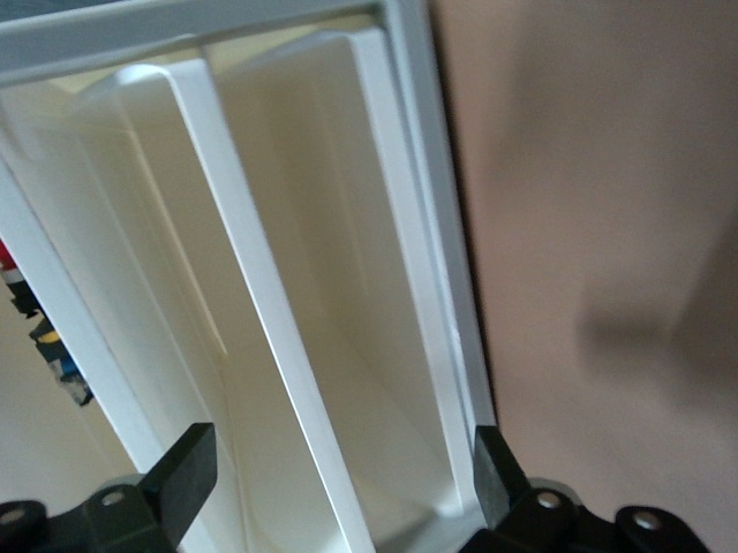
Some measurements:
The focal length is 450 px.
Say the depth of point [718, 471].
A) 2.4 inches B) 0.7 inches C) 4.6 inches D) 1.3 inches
C
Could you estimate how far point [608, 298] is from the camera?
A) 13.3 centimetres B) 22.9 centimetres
A
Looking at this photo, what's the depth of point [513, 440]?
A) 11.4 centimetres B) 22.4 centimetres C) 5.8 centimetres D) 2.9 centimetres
B
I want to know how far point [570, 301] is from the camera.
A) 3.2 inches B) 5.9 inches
B
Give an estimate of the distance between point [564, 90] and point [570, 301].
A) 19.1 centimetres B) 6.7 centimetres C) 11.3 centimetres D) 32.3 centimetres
B
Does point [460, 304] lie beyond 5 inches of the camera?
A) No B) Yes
B
